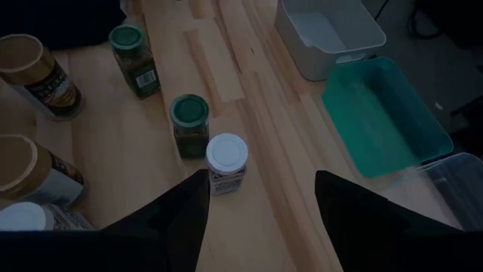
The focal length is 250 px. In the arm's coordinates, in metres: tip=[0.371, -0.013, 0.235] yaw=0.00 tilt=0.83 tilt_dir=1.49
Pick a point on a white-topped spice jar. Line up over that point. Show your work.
White-topped spice jar: at (227, 149)
Spot straight below the gripper: (235, 233)
Error right in the picture ≈ -0.015 m
Error up in the picture ≈ 0.075 m
Picture right, in the arm's axes = (cos(yaw), sin(yaw)) = (cos(0.00), sin(0.00)) = (1.000, 0.000)
Picture up, in the arm's axes = (-sin(yaw), cos(yaw)) = (0.000, 1.000)
Move = error right * picture right + error up * picture up = -0.015 * (1.000, 0.000) + 0.075 * (0.000, 1.000) = (-0.015, 0.075) m
Target = tip + move = (0.371, -0.013) + (-0.015, 0.075) = (0.356, 0.062) m
Distance to move = sqrt((-0.015)^2 + 0.075^2) = 0.076 m
Lined up before moving (within 0.02 m)? 0.076 >= 0.02, so no
